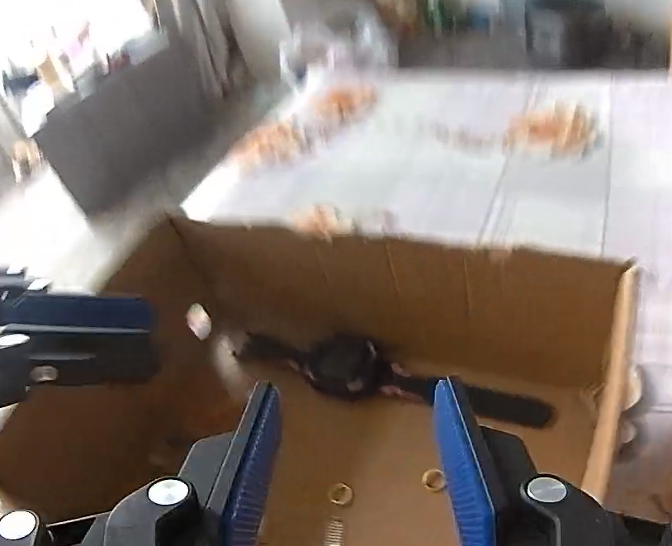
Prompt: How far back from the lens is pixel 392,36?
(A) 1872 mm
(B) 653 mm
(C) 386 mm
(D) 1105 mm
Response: A

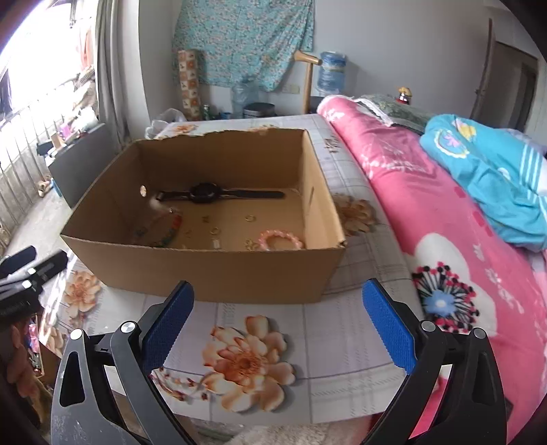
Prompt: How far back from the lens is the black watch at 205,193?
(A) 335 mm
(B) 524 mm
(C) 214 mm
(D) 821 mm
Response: A

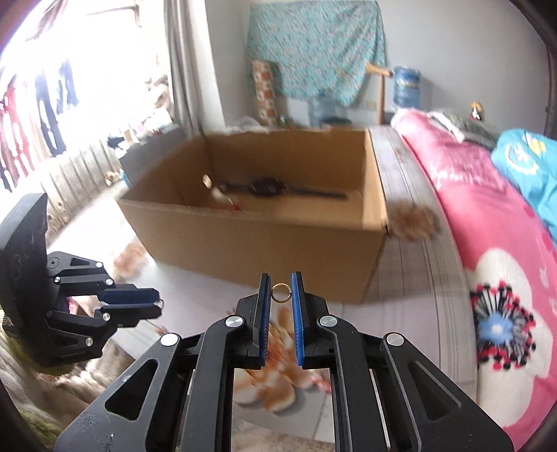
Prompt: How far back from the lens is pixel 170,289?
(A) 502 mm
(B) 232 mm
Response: B

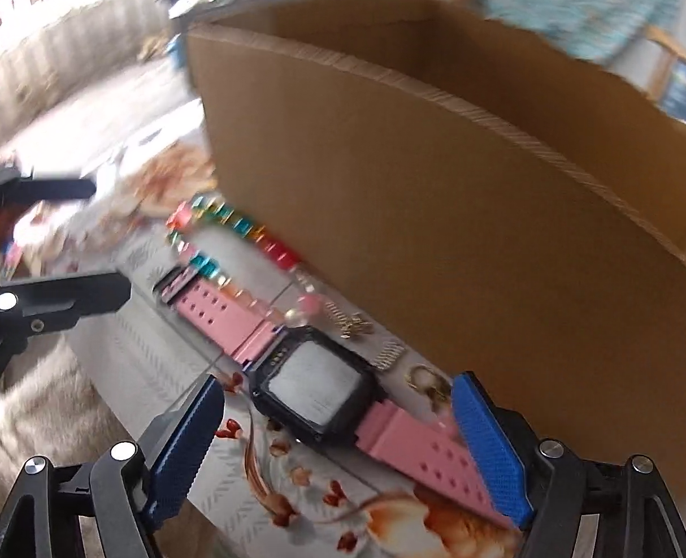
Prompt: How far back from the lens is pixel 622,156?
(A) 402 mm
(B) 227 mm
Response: B

